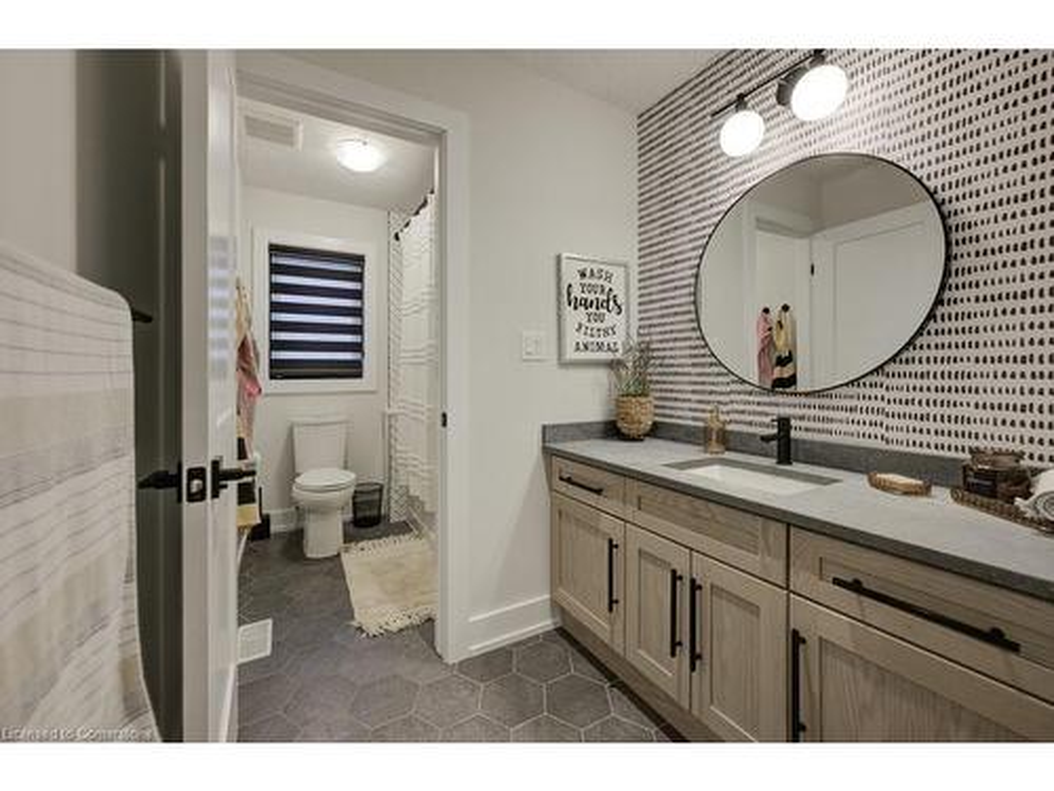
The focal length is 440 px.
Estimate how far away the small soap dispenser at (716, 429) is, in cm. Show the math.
Edges: (715, 405), (715, 453)
Physical size ≈ 18.9 cm
Size in pixels = 453 - 405 = 48 px
Distance = focal length × physical size / size in pixels = 440 × 18.9 / 48 = 173.2 cm
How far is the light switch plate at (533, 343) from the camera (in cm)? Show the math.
Edges: (533, 329), (533, 361)
Physical size ≈ 13.5 cm
Size in pixels = 361 - 329 = 32 px
Distance = focal length × physical size / size in pixels = 440 × 13.5 / 32 = 185.6 cm
